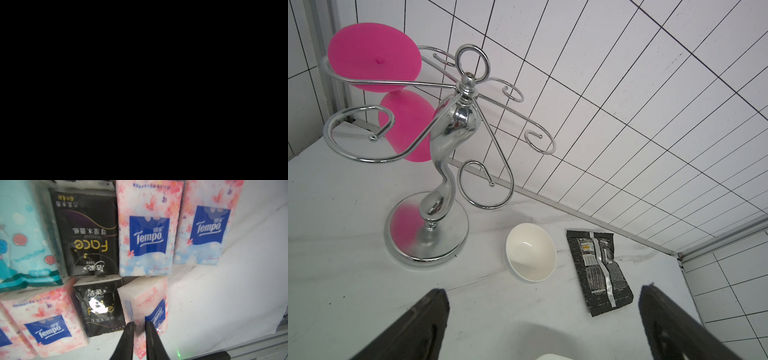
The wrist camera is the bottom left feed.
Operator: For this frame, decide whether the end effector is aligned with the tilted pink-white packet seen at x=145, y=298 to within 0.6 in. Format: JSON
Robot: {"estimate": false}
